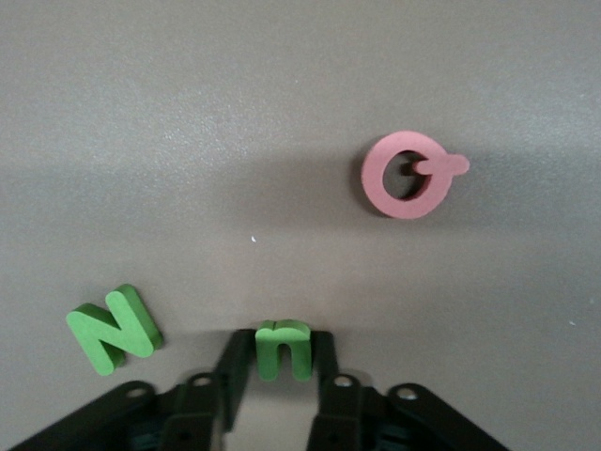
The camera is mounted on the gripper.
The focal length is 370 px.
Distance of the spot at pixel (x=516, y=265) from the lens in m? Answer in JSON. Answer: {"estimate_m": 0.147}
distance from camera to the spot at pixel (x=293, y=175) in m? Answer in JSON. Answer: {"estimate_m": 0.145}
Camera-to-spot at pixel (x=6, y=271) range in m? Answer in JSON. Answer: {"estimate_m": 0.158}
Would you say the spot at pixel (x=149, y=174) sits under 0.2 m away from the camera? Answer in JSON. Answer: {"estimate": true}
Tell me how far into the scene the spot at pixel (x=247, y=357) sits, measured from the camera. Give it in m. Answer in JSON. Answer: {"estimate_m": 0.153}
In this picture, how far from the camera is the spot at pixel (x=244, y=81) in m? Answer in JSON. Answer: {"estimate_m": 0.140}
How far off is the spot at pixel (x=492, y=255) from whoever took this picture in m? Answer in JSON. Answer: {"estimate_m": 0.146}
